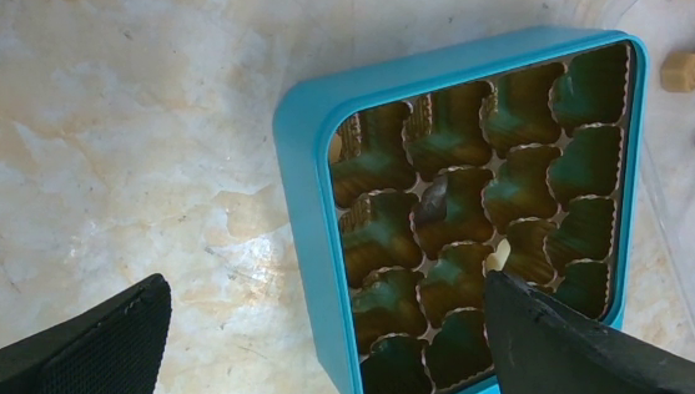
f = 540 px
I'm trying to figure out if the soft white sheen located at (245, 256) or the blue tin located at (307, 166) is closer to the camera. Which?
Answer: The closer one is the blue tin.
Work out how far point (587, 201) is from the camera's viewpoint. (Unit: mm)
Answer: Maybe 304 millimeters.
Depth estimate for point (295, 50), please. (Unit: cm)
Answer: About 25.8 centimeters.
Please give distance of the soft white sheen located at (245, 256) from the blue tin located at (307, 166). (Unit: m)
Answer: The distance is about 0.075 meters.
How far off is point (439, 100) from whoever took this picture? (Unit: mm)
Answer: Estimated at 249 millimeters.
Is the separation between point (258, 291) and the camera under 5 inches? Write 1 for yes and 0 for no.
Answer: 0
